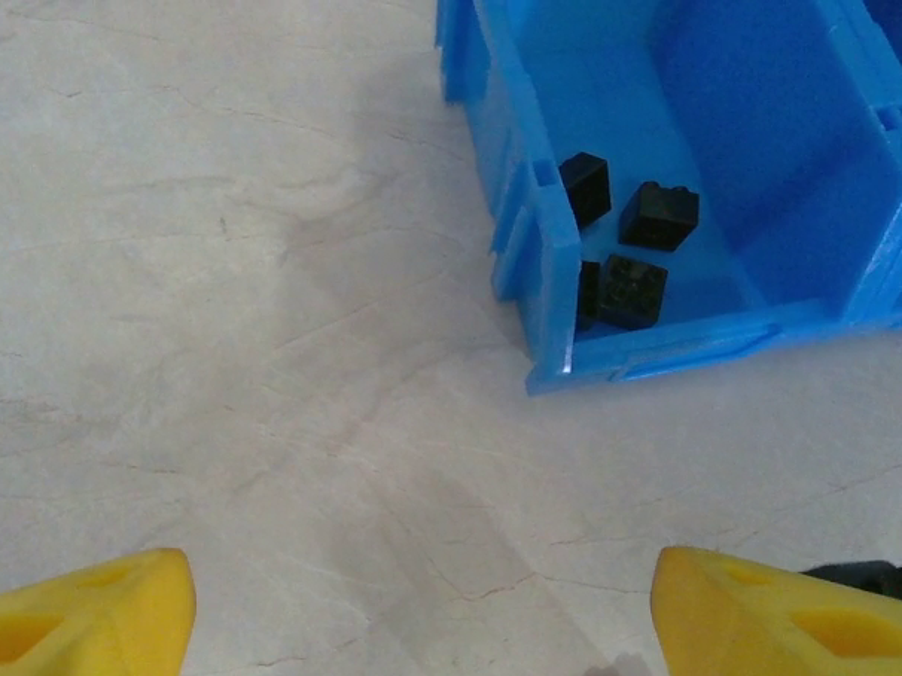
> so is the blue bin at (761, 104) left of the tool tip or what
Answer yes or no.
No.
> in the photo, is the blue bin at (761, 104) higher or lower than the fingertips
Higher.
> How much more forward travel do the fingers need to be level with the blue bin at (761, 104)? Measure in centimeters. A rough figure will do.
23 cm.
